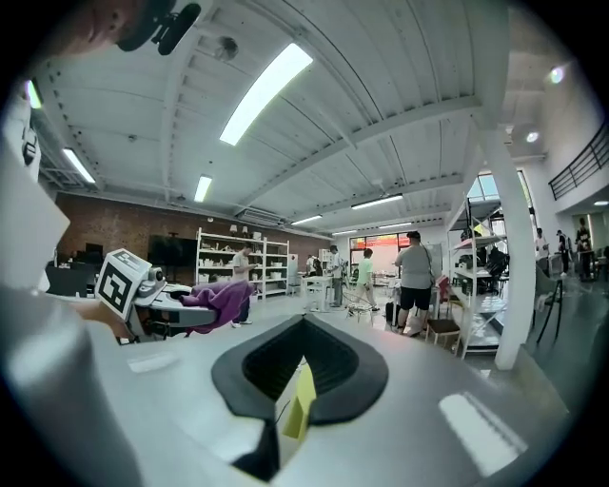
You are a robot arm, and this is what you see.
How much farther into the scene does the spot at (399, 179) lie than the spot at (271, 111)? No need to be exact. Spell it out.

One hundred twenty-six centimetres.

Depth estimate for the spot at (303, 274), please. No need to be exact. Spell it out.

Five hundred sixty-two centimetres.

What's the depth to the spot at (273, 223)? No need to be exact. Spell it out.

Five hundred five centimetres.

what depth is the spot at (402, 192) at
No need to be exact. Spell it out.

Two hundred seventy-three centimetres.

